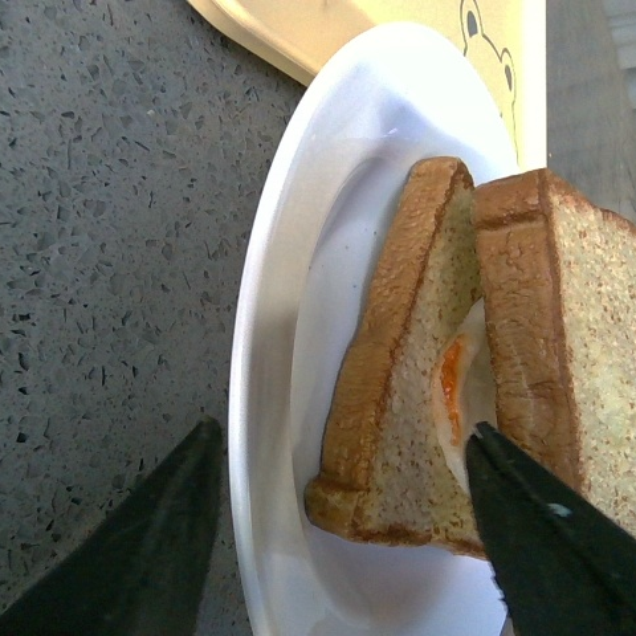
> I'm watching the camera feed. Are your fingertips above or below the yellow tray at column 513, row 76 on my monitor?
The fingertips appear below the yellow tray at column 513, row 76 in the image.
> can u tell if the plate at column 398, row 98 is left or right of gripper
For the plate at column 398, row 98, it's right.
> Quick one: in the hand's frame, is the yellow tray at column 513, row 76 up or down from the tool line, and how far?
Move the gripper 4.2 centimeters up.
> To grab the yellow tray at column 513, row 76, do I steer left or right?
From what I can see, right.
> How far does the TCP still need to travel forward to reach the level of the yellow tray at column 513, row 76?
26.1 centimeters forward.
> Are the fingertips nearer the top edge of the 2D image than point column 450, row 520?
Yes.
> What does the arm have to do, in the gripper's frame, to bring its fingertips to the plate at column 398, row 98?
You'd move 1.8 centimeters right, 5.2 centimeters up and 6.6 centimeters forward.
